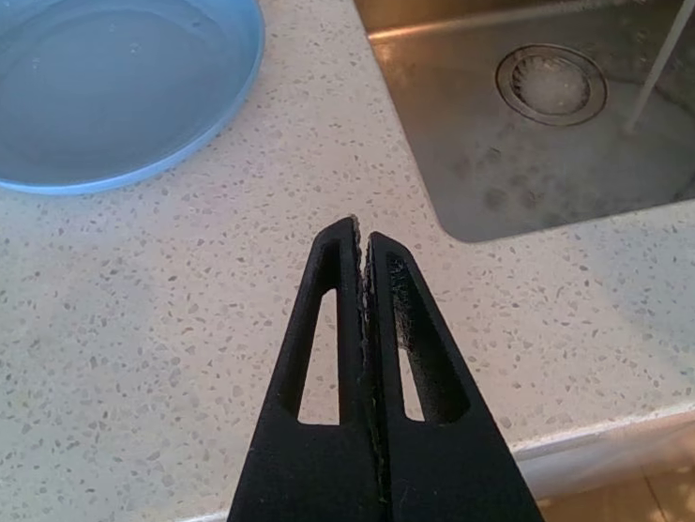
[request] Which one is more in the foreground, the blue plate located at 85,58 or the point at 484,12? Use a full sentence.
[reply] Out of the blue plate located at 85,58 and the point at 484,12, closest to the camera is the blue plate located at 85,58.
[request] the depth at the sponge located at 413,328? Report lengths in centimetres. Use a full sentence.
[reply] I can't answer that: there isn't a sponge in the photo.
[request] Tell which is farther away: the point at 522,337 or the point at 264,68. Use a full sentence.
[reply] From the camera's viewpoint, the farther of the point at 522,337 and the point at 264,68 is the point at 264,68.
